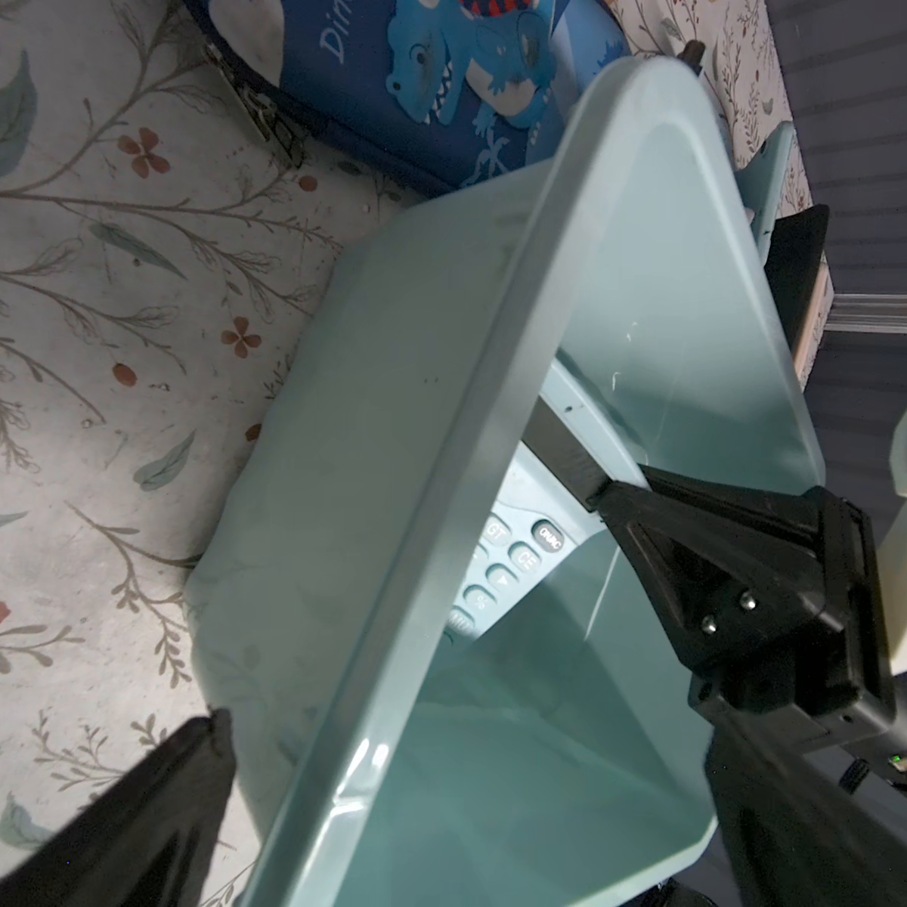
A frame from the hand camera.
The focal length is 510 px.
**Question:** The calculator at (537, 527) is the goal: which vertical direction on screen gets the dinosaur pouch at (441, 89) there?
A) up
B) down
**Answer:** B) down

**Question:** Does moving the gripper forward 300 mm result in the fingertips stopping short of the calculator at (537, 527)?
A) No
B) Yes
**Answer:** A) No

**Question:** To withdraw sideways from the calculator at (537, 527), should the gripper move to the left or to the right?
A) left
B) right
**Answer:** A) left

